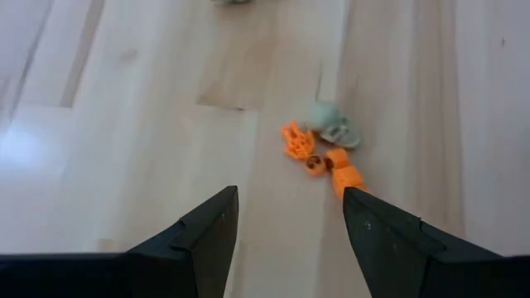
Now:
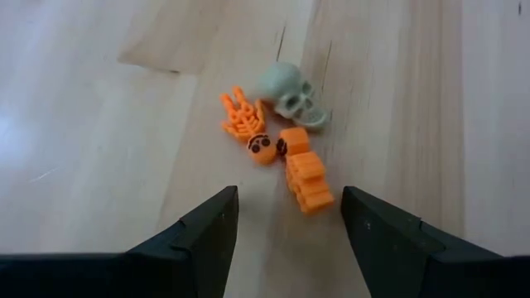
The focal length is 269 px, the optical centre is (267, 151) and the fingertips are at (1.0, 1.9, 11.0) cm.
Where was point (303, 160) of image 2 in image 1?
[346, 172]
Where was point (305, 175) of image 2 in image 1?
[349, 183]
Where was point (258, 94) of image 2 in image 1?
[310, 126]
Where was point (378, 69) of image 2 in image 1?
[395, 100]
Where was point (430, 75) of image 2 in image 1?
[435, 102]
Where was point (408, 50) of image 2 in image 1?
[417, 83]
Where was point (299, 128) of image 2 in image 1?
[340, 149]
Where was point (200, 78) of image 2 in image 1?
[261, 113]
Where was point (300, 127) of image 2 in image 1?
[340, 148]
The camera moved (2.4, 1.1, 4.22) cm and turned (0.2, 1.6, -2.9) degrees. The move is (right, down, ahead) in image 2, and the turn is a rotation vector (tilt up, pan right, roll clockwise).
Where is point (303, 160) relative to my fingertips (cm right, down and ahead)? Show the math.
Match in image 1: (346, 172)
Lens distortion: small
With the camera's turn undone = (346, 172) rotated by (-0.2, -1.6, 2.9) degrees = (337, 177)
Shift in x = 337 − 303 = 34 px
Pixels from centre = 337 − 267 = 70 px
Depth = (focal length × move right − pixels from centre × move ahead) ÷ shift = (269 × 2.4 − 70 × 4.22) ÷ 34 = (645.6 − 295.4) ÷ 34 = 350.2 ÷ 34 = 10.3 cm
Right of the camera = (x − centre x) × depth ÷ focal length = (303 − 267) × 10.3 ÷ 269 = 1.4 cm
Down from the camera = (y − centre y) × depth ÷ focal length = (160 − 151) × 10.3 ÷ 269 = 0.3 cm
Offset = (right, down, depth) − fingertips = (1.4, 0.3, 10.3) − (1.0, 1.9, 11.0) = (0.4, -1.6, -0.7) cm
Between the fingers? maybe
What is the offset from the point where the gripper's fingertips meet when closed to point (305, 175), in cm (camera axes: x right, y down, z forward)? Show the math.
Match in image 1: (349, 183)
Lens distortion: small
With the camera's turn undone = (349, 183) rotated by (-0.2, -1.6, 2.9) degrees = (339, 188)
Shift in x = 339 − 305 = 34 px
Pixels from centre = 339 − 267 = 72 px
Depth = (focal length × move right − pixels from centre × move ahead) ÷ shift = (269 × 2.4 − 72 × 4.22) ÷ 34 = (645.6 − 303.84) ÷ 34 = 341.76 ÷ 34 = 10.1 cm
Right of the camera = (x − centre x) × depth ÷ focal length = (305 − 267) × 10.1 ÷ 269 = 1.4 cm
Down from the camera = (y − centre y) × depth ÷ focal length = (175 − 151) × 10.1 ÷ 269 = 0.9 cm
Offset = (right, down, depth) − fingertips = (1.4, 0.9, 10.1) − (1.0, 1.9, 11.0) = (0.4, -1.0, -0.9) cm
Between the fingers? maybe
